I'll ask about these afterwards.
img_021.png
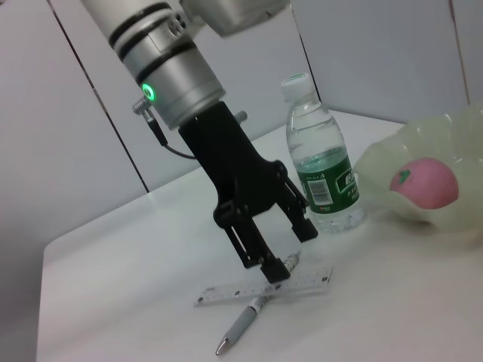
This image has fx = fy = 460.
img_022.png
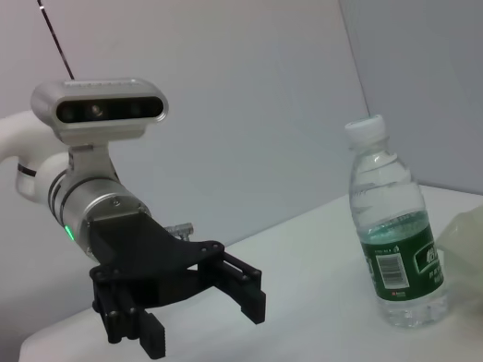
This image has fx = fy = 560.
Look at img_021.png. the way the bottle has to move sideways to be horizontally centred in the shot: left.
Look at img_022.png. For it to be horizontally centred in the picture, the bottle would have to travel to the left.
